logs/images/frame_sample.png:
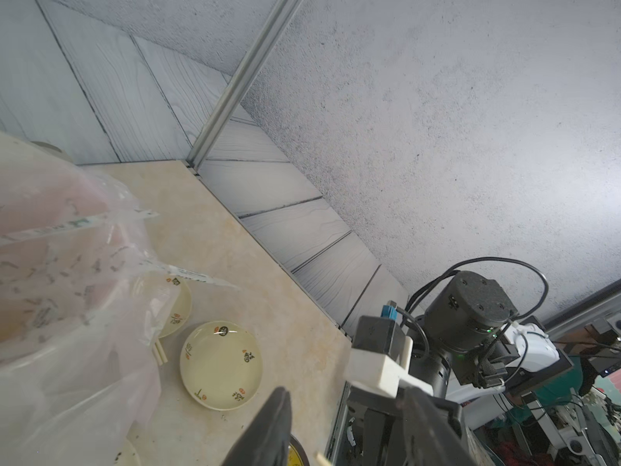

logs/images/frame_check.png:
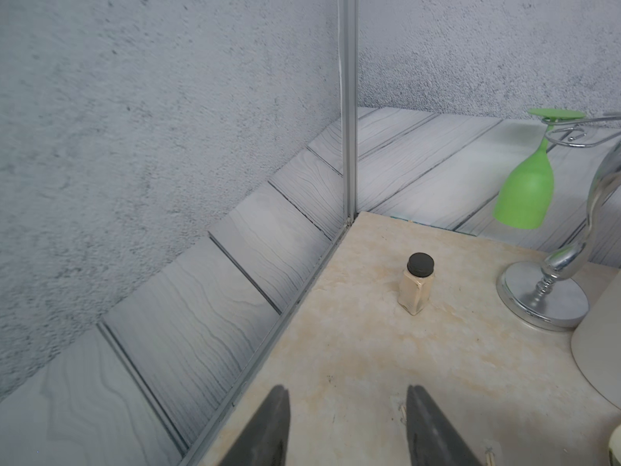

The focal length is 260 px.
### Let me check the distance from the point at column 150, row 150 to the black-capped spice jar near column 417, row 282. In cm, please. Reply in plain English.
The segment joining the point at column 150, row 150 and the black-capped spice jar near column 417, row 282 has a length of 37.4 centimeters.

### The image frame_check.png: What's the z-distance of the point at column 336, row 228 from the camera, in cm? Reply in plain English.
The camera is separated from the point at column 336, row 228 by 66.7 centimeters.

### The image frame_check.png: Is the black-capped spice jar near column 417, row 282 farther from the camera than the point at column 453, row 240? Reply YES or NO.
NO

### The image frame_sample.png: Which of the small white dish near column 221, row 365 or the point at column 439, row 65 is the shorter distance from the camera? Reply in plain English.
In the comparison between the small white dish near column 221, row 365 and the point at column 439, row 65, the closer to the camera is the small white dish near column 221, row 365.

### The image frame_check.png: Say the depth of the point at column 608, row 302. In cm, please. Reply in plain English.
The estimated depth of the point at column 608, row 302 from the camera is 30.6 centimeters.

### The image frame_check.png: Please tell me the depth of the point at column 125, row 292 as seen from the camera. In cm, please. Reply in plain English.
The camera depth at the point at column 125, row 292 is 26.4 centimeters.

